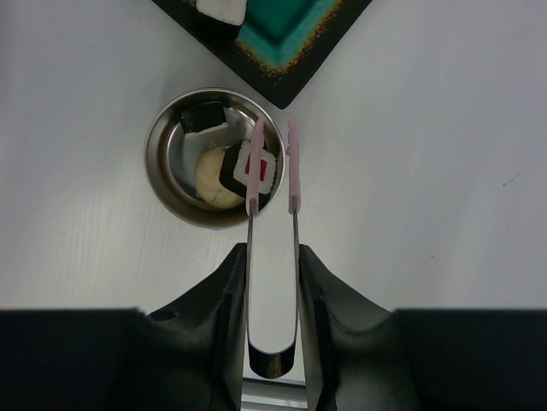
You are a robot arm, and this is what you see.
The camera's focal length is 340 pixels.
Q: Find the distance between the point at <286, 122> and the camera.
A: ~34.3 centimetres
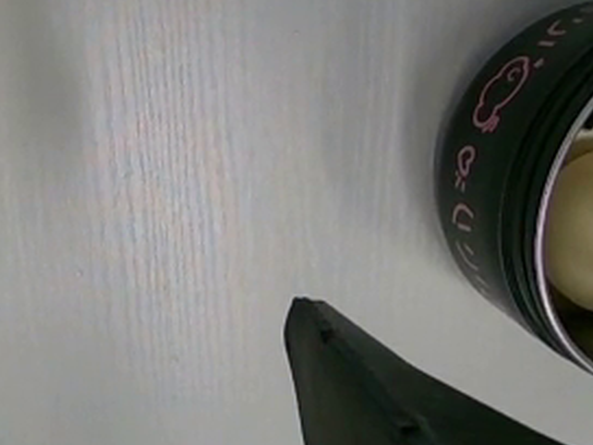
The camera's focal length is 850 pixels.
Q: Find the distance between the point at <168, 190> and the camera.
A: ~27.9 centimetres
